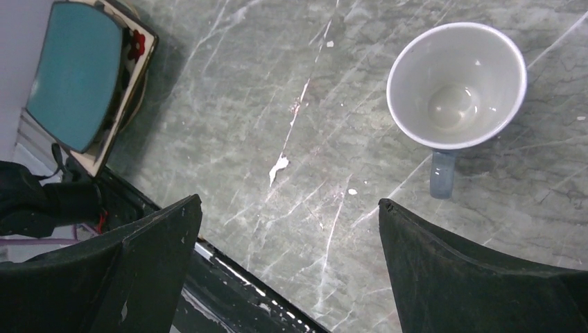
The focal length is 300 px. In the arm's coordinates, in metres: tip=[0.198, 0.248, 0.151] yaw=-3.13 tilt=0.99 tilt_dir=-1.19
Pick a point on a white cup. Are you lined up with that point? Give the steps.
White cup: at (456, 88)
Where the gripper would land if lowered vertically: (369, 188)
Offset right in the picture ≈ 0.072 m
Offset up in the picture ≈ 0.079 m
Picture right, in the arm's axes = (cos(yaw), sin(yaw)) = (cos(-3.13), sin(-3.13)) = (-1.000, -0.012)
Picture up, in the arm's axes = (-sin(yaw), cos(yaw)) = (0.012, -1.000)
Move = offset right × picture right + offset up × picture up = 0.072 × (-1.000, -0.012) + 0.079 × (0.012, -1.000) = (-0.071, -0.080) m
Goal = tip + move = (0.198, 0.248) + (-0.071, -0.080) = (0.127, 0.168) m
Distance to move = √((-0.071)² + (-0.080)²) = 0.107 m
Lined up (within 0.02 m)? 0.107 ≥ 0.02, so no
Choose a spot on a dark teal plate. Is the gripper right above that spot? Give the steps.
Dark teal plate: at (72, 91)
Where the gripper would land if lowered vertically: (369, 188)
Offset right in the picture ≈ -0.386 m
Offset up in the picture ≈ 0.122 m
Picture right, in the arm's axes = (cos(yaw), sin(yaw)) = (cos(-3.13), sin(-3.13)) = (-1.000, -0.012)
Picture up, in the arm's axes = (-sin(yaw), cos(yaw)) = (0.012, -1.000)
Move = offset right × picture right + offset up × picture up = -0.386 × (-1.000, -0.012) + 0.122 × (0.012, -1.000) = (0.387, -0.117) m
Goal = tip + move = (0.198, 0.248) + (0.387, -0.117) = (0.585, 0.131) m
Distance to move = √(0.387² + (-0.117)²) = 0.404 m
Lined up (within 0.02 m)? 0.404 ≥ 0.02, so no
